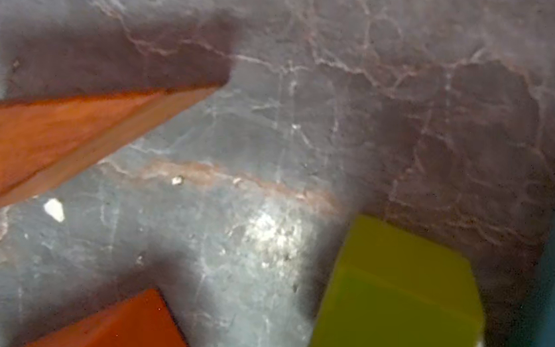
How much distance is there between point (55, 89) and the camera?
129mm

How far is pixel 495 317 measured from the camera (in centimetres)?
10.7

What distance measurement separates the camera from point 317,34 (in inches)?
4.14

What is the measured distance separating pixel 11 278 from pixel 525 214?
146 millimetres

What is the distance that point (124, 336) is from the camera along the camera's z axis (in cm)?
11.9

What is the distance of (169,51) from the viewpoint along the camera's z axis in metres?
0.117

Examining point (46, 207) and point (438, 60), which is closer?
point (438, 60)

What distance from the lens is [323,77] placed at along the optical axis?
10.7 centimetres

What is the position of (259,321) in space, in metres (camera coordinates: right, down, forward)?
(-0.004, 0.037, 0.127)

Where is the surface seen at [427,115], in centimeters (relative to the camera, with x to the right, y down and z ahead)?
(3.6, -1.3, 10.1)

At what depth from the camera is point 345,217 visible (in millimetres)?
113

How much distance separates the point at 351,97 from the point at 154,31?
0.172 ft

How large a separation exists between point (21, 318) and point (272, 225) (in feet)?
0.279

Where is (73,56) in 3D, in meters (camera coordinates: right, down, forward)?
(-0.052, -0.029, 0.126)

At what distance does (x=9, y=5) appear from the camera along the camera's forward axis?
12.8 centimetres

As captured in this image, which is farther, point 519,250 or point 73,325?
point 73,325

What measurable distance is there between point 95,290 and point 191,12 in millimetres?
79

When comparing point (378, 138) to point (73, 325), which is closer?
point (378, 138)

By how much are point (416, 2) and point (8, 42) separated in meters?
0.107

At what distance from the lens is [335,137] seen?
0.109 metres
